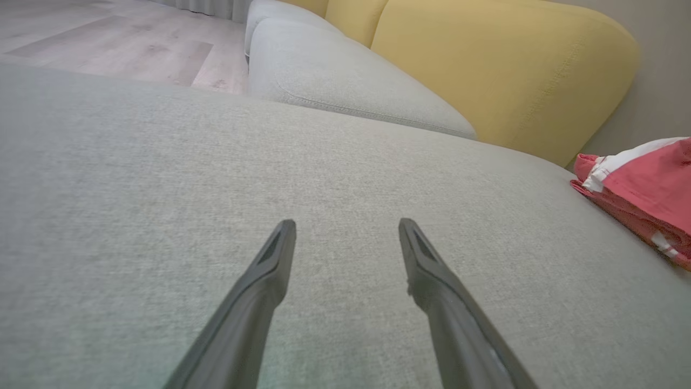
> Farther one, the surface at <559, 109> or the surface at <243, 29>?
The surface at <243, 29>
> distance from camera to the surface at <73, 165>?
5.8 in
> If I drew a straight line from the surface at <69, 37> to the surface at <243, 29>, how long would it be?
65.9 in
> How far does the surface at <462, 209> lie from the point of view of this shot?
9.0 in
> In terms of distance to the camera, which is greater: the surface at <163, 283> or the surface at <328, 136>?
The surface at <328, 136>
> What's the distance from my viewpoint to the surface at <69, 37>?
50.5 in
> What is the direct line distance between the surface at <73, 165> and the surface at <559, 109>?
34.7 in
